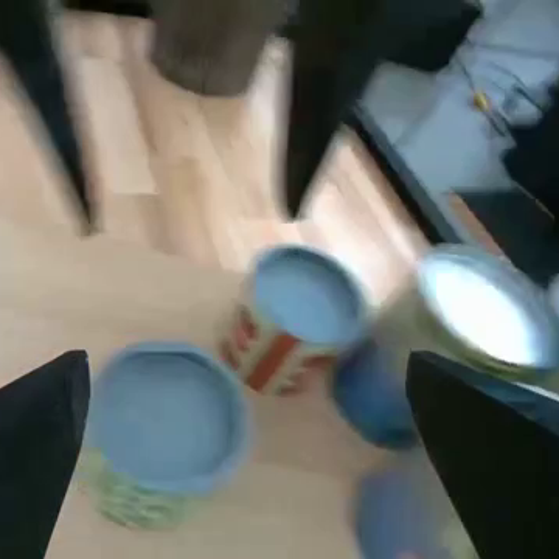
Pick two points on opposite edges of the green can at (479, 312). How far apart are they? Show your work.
Actual size ~ 8.2 cm
Opposite edges: (380, 309), (552, 315)
Size in pixels = sqrt((552 - 380)**2 + (315 - 309)**2) = 172 px
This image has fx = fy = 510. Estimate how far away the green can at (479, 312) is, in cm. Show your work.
Depth = focal length * actual size / size in pixels = 510 * 8.2 / 172 = 24.3 cm
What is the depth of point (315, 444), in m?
0.274
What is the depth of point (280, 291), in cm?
26.2
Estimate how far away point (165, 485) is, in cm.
18.4
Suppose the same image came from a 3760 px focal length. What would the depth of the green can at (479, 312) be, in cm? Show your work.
Depth = focal length * actual size / size in pixels = 3760 * 8.2 / 172 = 179.3 cm
